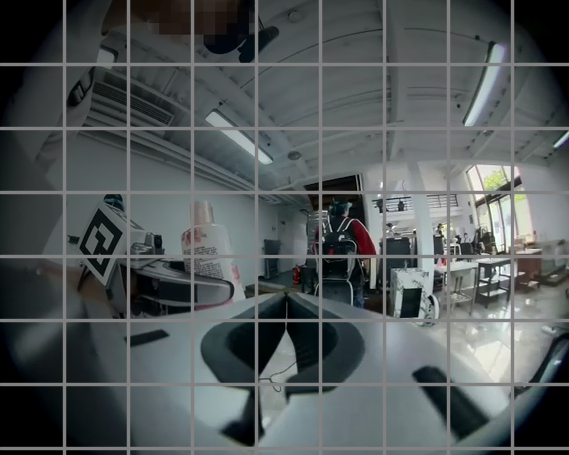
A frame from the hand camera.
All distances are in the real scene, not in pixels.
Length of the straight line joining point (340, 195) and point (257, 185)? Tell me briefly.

Roughly 7.6 ft.

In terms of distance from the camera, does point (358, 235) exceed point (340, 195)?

nope

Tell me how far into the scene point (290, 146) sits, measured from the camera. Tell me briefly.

About 7.0 ft from the camera.

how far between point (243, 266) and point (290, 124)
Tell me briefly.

Straight line: 10.3 ft.

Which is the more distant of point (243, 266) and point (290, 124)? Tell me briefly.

Farther: point (243, 266)

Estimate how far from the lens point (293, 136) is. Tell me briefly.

Approximately 6.5 ft.

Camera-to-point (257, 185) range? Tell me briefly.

Roughly 12.1 ft.

